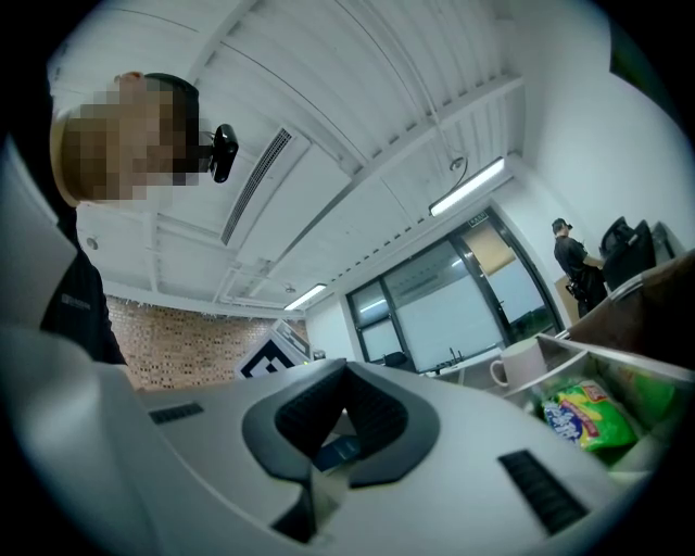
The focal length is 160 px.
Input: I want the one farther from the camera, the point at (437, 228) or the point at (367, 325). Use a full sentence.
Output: Between the point at (437, 228) and the point at (367, 325), the greater distance from the camera belongs to the point at (367, 325).
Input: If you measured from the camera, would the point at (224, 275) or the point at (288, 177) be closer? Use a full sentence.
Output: In this photo, of the point at (224, 275) and the point at (288, 177), the one closer to the camera is the point at (288, 177).
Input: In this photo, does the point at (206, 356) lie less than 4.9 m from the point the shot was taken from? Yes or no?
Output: Yes
